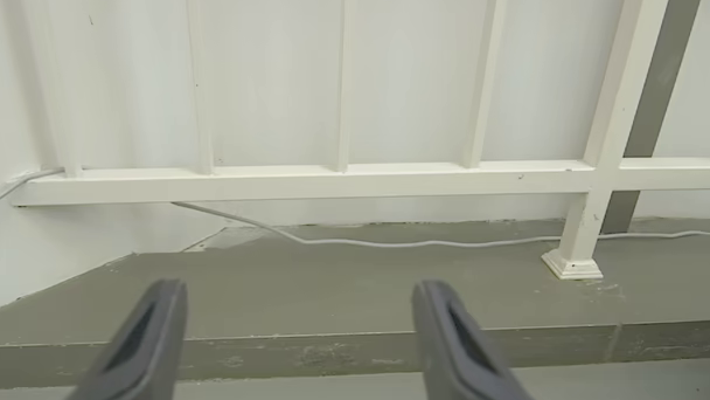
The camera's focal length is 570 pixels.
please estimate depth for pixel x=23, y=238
Roughly 75.6 centimeters.

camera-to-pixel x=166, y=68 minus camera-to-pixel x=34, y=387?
Pixel x=166, y=68 is 18.5 centimeters farther back.

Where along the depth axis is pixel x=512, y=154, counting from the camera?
111.5 centimeters, roughly.

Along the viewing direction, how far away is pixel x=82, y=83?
77.1 centimeters, roughly.

